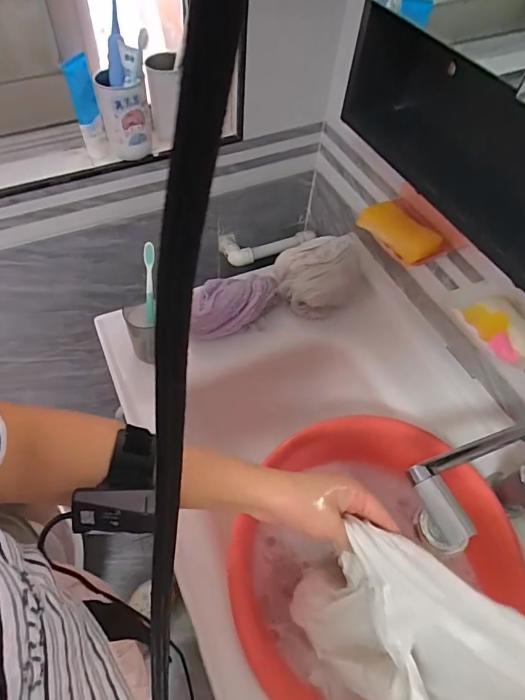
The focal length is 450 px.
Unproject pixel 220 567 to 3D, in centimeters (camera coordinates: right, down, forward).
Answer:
(-5.2, 26.5, 54.2)

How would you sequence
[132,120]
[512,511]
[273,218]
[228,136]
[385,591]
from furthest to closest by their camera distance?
[273,218] → [228,136] → [132,120] → [512,511] → [385,591]

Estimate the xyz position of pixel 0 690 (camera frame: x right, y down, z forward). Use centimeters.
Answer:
(-11.9, 15.5, 19.4)

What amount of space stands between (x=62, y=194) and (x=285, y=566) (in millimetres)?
714

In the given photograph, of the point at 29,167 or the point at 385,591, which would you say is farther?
the point at 29,167

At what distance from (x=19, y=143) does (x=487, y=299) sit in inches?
32.78

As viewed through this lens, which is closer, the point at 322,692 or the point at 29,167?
the point at 322,692

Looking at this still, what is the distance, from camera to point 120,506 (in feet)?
1.09

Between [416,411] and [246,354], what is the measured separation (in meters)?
0.29

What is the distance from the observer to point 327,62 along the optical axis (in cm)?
78.4

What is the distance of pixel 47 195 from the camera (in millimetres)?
769

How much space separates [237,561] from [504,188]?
1.975ft

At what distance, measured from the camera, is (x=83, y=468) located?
369mm

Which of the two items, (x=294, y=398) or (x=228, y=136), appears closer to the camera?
(x=294, y=398)

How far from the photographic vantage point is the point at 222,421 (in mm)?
753

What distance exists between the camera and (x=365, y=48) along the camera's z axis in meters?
0.58

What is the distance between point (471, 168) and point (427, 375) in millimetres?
320

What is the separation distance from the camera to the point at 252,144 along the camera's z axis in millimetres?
909

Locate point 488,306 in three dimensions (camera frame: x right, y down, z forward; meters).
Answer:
(0.290, -0.056, 0.606)

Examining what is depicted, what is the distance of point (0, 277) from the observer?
0.83m

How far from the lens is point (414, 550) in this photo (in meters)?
0.37

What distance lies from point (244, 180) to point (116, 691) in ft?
2.96

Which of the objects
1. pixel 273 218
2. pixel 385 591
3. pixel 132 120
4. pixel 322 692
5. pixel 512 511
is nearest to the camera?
pixel 385 591
